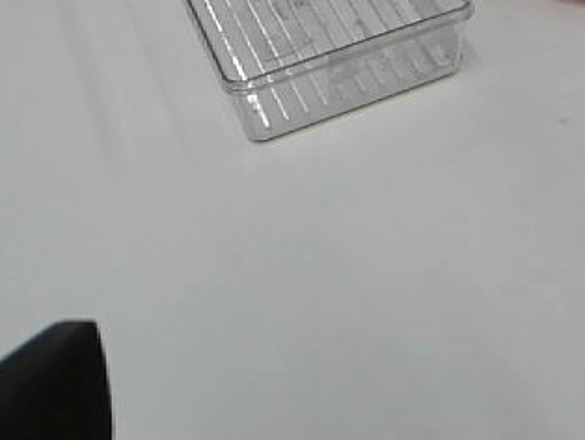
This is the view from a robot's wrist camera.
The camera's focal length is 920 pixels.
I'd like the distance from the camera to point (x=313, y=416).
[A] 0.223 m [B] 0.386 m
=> [B]
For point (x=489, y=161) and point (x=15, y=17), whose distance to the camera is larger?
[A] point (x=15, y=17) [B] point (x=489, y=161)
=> [A]
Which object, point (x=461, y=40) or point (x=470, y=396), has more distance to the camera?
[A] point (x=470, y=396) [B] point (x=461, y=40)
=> [B]
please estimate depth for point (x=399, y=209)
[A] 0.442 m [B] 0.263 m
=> [A]
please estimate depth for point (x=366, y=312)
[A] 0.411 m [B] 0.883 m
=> [A]
